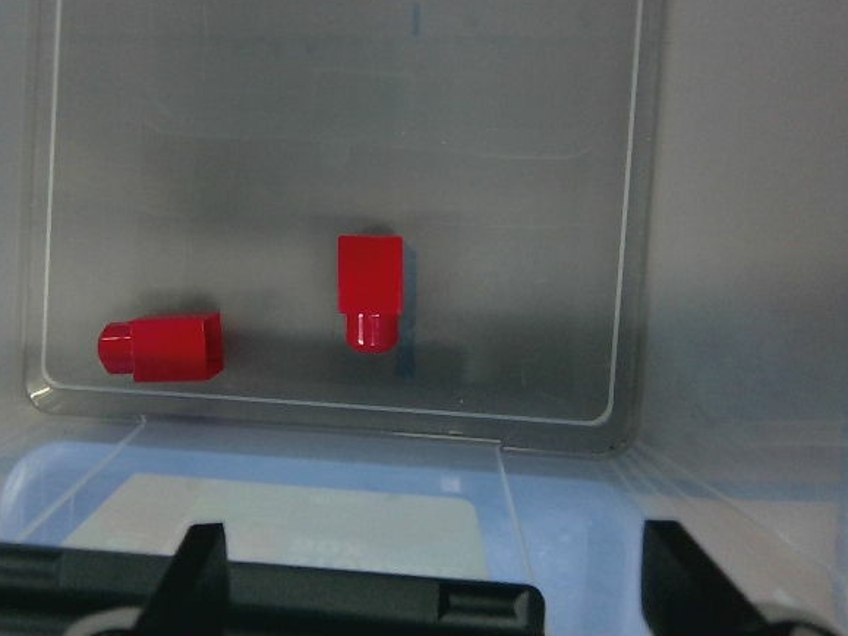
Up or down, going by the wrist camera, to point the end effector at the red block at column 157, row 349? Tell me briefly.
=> Up, in its own frame.
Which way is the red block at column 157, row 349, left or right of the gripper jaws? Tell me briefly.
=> Confirmed: left.
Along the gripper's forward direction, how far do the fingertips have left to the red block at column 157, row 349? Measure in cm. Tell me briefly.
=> Roughly 16 cm.
